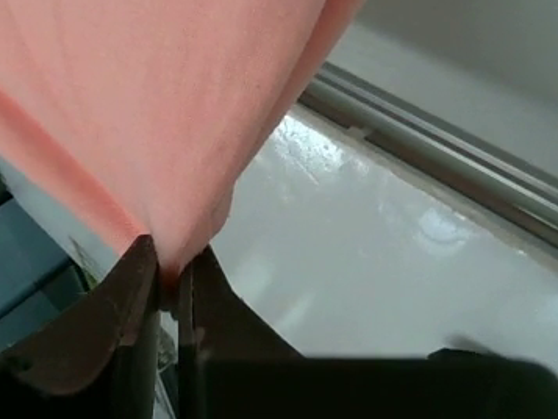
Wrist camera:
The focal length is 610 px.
Report the point-to-point distance between the surface at 410,114 and the surface at 435,274.
Roughly 8.7 cm in a straight line.
what is distance of the surface at 188,290 to the camera
I'd say 10.4 cm.
What is the depth separation between the surface at 435,274 and the surface at 325,336, the farther of the two?
14.6 cm.
